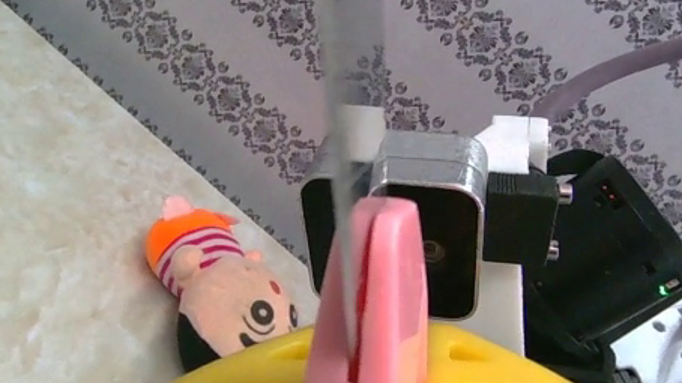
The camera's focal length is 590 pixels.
<question>What forward distance along the approach axis separates the fingertips from the doll at (217, 280)?</question>
<answer>32.9 centimetres.</answer>
<question>Measure the sideways offset of the doll at (217, 280) from the jaws.</question>
<answer>Left: 12.8 centimetres.</answer>
